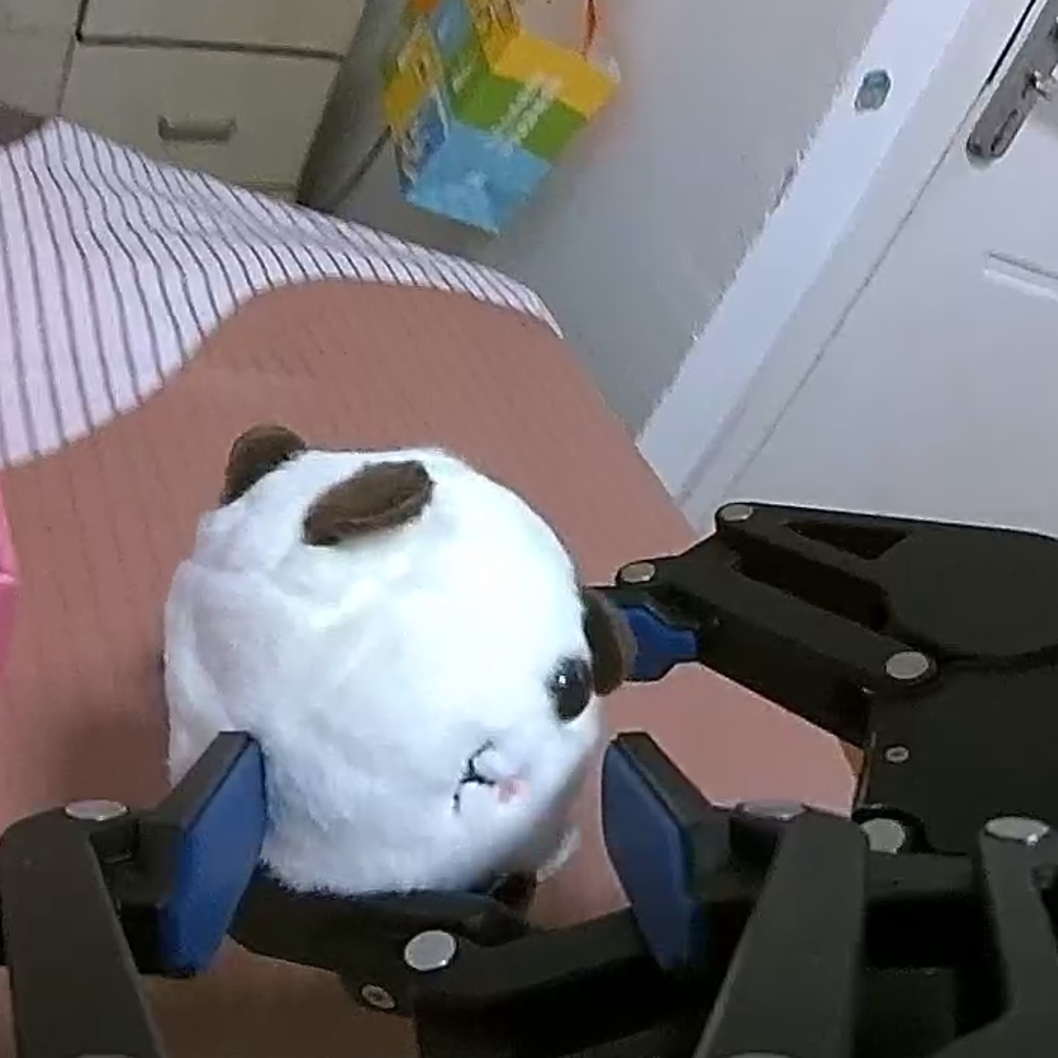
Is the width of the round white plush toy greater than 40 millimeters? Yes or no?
yes
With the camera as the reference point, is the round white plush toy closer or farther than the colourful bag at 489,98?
closer
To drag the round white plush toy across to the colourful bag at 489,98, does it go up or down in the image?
up
